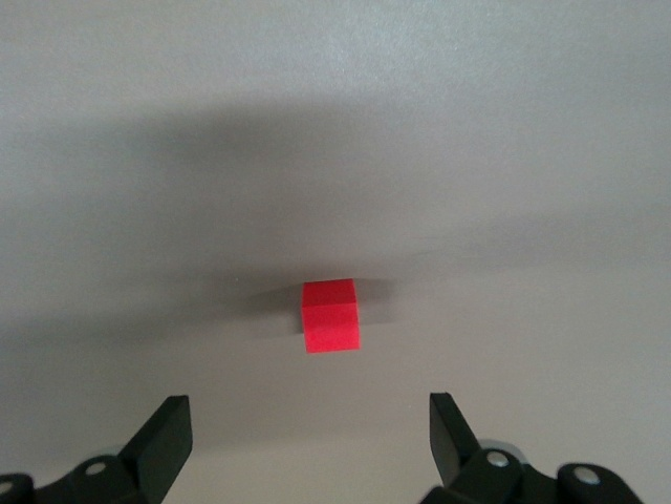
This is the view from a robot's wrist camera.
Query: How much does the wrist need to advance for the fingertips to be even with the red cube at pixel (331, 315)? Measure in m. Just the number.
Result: 0.091
